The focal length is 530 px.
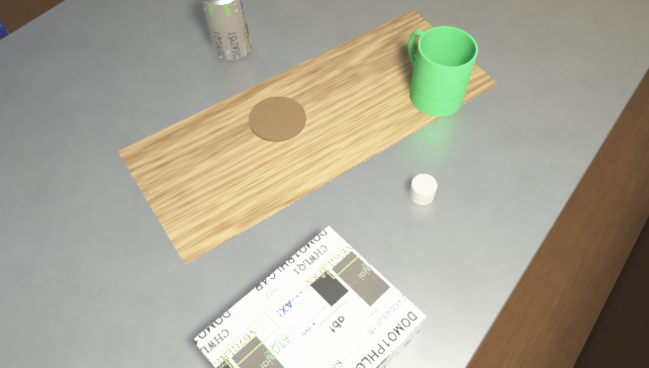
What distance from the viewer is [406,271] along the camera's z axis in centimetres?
70.1

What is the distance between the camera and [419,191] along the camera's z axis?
735 millimetres

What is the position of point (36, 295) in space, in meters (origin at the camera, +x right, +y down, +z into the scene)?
(-0.368, 0.142, 0.694)

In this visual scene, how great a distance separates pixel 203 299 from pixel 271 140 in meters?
0.263

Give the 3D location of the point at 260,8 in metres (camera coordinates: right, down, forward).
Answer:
(-0.118, -0.326, 0.991)

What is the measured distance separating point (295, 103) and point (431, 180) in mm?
261

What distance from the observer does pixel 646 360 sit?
0.841 metres

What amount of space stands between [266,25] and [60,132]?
388mm

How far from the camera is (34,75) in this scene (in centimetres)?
90.3

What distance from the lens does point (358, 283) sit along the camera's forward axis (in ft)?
2.067

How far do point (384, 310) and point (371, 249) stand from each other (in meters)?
0.122

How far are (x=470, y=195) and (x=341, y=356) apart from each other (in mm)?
318

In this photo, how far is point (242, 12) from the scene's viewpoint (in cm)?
85.5

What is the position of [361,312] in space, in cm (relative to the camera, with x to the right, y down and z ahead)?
(4.3, 14.9, 61.1)

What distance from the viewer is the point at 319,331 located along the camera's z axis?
59.9 centimetres

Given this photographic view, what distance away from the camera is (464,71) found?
2.518 feet

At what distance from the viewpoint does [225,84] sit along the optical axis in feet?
2.914

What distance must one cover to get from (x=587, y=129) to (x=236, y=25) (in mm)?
587
